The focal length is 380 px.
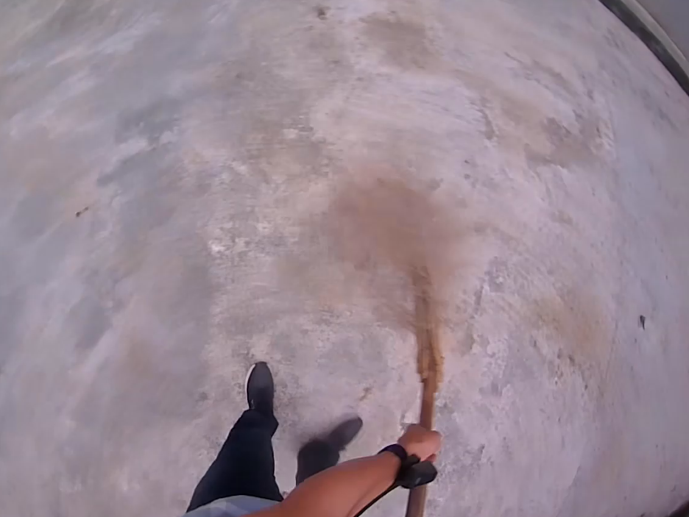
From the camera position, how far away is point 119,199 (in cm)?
127.9

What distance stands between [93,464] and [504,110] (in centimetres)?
251.3

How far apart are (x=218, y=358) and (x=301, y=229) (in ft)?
1.896

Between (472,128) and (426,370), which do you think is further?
(472,128)

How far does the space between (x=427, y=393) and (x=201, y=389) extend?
0.894 metres

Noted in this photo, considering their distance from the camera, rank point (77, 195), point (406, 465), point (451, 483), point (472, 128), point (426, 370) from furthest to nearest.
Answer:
1. point (472, 128)
2. point (451, 483)
3. point (77, 195)
4. point (426, 370)
5. point (406, 465)

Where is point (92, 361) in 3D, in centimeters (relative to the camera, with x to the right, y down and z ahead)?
(-93.5, 39.6, 114.2)

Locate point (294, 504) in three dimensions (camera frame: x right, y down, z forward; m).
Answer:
(-0.034, 0.221, 0.284)

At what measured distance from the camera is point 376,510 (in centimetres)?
136.3

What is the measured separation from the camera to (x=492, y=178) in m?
1.656

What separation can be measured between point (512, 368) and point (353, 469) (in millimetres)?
1469

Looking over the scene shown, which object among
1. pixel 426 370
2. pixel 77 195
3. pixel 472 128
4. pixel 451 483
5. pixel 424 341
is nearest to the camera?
pixel 426 370

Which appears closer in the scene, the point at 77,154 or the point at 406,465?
the point at 406,465

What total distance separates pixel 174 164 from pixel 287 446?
3.979 feet

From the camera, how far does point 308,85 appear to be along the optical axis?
60.49 inches

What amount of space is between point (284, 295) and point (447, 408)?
86.0cm

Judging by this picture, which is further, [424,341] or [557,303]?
[557,303]

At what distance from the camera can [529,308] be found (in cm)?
164.9

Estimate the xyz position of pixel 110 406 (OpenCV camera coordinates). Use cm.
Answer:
(-86.2, 56.8, 113.6)

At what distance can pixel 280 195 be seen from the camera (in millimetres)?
1434

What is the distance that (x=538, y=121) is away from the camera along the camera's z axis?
5.852 ft

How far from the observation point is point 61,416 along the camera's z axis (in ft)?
3.519

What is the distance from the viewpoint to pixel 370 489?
0.391 m
